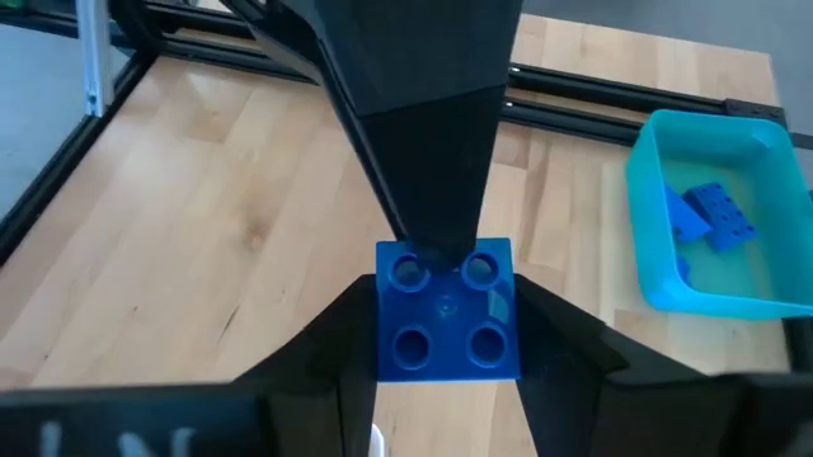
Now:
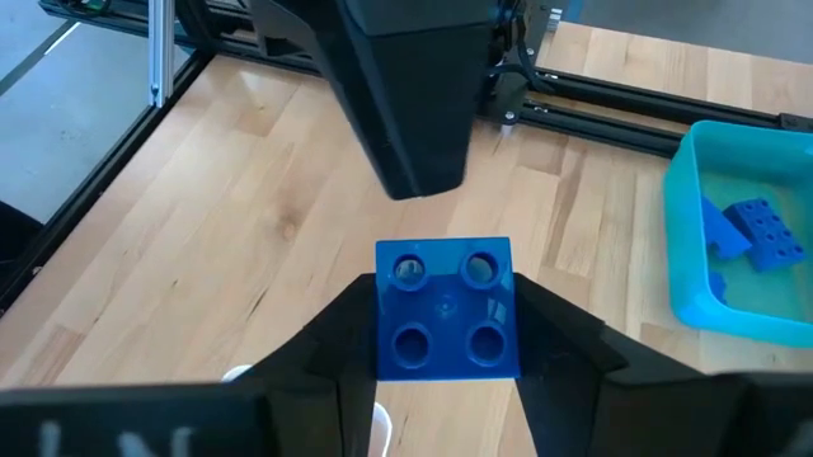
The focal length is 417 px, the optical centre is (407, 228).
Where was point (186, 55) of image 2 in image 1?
[125, 57]
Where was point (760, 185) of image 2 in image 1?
[712, 169]
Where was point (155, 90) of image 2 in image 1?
[92, 98]
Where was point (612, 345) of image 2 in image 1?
on the gripper
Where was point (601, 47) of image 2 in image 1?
[557, 38]
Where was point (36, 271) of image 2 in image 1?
out of view
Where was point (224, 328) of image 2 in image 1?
[194, 352]
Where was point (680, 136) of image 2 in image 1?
[637, 125]
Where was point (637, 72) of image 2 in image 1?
[593, 63]
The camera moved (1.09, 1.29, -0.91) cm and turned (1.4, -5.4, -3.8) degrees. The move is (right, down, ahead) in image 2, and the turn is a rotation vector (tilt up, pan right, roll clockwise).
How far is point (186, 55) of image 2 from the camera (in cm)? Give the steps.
Match in image 1: (125, 57)
Lens distortion: small
Without the rotation = (125, 57) rotated by (-1.4, 5.4, 3.8) degrees = (192, 62)
Parallax in y = 62 − 55 = 7 px, too small to triangulate
Depth ≈ 55.1 cm
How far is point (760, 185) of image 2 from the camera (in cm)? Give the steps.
Match in image 1: (712, 169)
Lens distortion: small
Without the rotation = (712, 169) rotated by (-1.4, 5.4, 3.8) degrees = (779, 198)
Parallax in x = 779 − 760 = 19 px
Pixels from centre = 779 − 407 = 372 px
Depth = (focal length × move right − pixels from centre × move ahead) ÷ parallax = (417 × 1.09 − 372 × (-0.91)) ÷ 19 = (454.53 − (-338.52)) ÷ 19 = 793.05 ÷ 19 = 41.7 cm
